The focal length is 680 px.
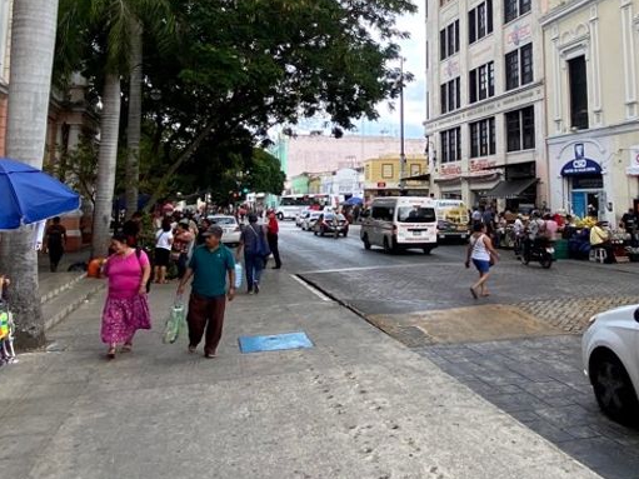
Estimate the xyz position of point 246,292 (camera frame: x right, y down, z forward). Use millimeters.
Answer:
(-1396, 968, 14942)

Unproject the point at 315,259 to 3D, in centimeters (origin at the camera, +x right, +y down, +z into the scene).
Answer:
(2, 53, 2425)

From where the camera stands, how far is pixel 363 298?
44.8 ft

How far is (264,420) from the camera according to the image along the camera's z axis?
610 centimetres

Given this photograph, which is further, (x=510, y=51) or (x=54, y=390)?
(x=510, y=51)

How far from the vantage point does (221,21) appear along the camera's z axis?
19232mm

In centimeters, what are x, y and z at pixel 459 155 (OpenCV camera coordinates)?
(813, -489, 3810)

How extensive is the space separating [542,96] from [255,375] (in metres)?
24.6

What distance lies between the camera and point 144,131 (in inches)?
1001

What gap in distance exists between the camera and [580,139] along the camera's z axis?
25808 millimetres

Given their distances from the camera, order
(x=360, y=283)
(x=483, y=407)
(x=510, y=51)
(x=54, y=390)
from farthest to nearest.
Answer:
(x=510, y=51)
(x=360, y=283)
(x=54, y=390)
(x=483, y=407)

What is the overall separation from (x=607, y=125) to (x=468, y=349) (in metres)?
18.7

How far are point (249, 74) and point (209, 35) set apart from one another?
5.63 feet

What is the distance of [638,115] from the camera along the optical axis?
2235 centimetres

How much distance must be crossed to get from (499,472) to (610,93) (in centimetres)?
2273

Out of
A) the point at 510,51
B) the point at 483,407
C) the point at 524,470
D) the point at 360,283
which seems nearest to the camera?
the point at 524,470

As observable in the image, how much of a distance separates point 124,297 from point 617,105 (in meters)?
20.8

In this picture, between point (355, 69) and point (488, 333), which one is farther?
point (355, 69)

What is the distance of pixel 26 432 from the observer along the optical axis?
6.17 metres

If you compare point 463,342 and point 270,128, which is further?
point 270,128

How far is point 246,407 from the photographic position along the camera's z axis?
6533mm

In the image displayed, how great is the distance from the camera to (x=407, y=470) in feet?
15.8

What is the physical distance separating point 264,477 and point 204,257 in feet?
13.4
